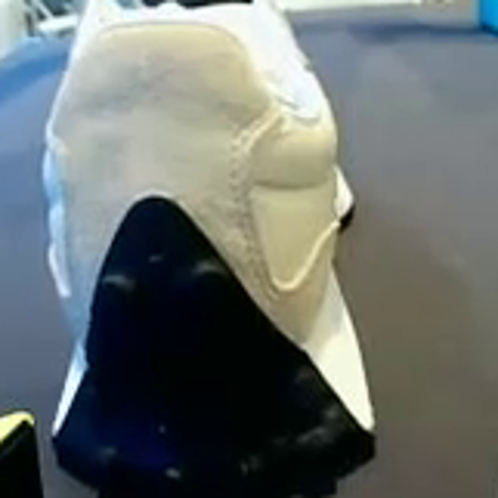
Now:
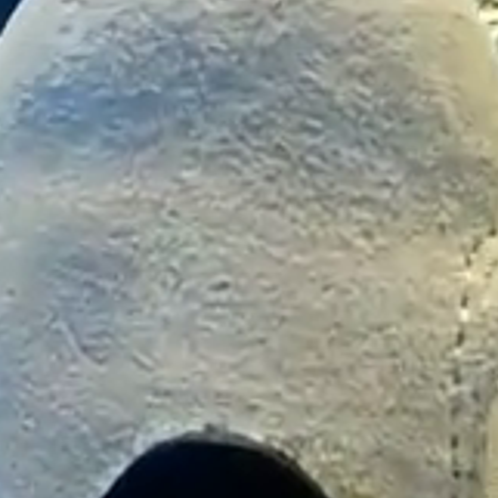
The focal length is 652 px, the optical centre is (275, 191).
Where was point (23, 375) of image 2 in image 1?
[76, 207]
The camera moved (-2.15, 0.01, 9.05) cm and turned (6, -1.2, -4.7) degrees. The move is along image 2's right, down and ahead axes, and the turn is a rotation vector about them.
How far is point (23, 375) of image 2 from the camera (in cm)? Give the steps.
In image 1: (76, 207)
Lens distortion: too large to triangulate
Depth ≈ 4.6 cm
